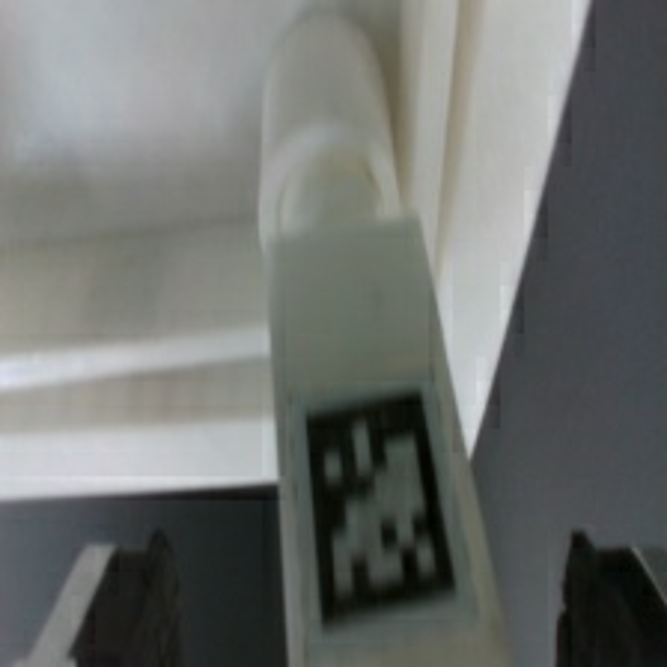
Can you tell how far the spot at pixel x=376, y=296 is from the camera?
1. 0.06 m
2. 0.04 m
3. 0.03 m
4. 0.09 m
4
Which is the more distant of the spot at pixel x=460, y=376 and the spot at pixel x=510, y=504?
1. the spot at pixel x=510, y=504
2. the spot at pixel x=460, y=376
1
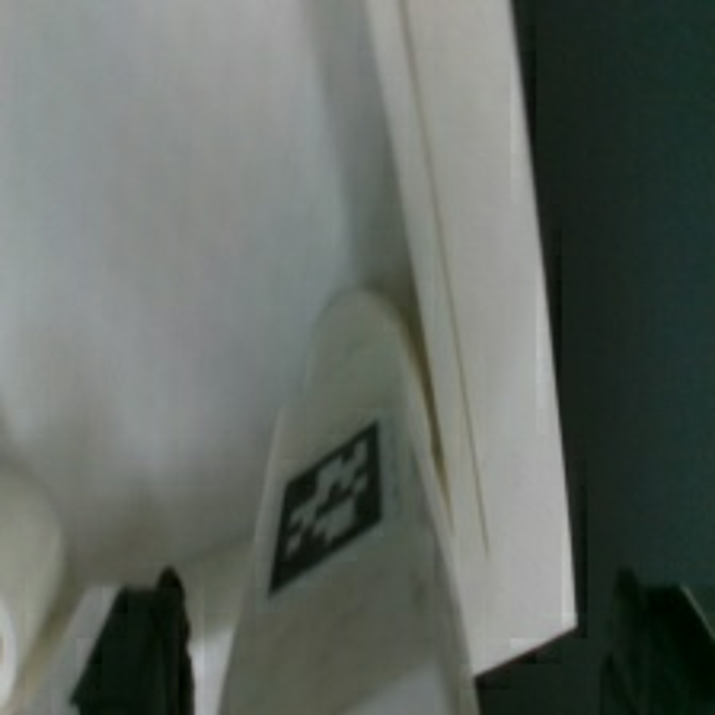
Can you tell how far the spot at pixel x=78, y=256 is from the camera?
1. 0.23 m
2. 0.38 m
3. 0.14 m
3
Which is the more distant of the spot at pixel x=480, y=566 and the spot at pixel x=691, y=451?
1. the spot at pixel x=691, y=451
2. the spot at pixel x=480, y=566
1
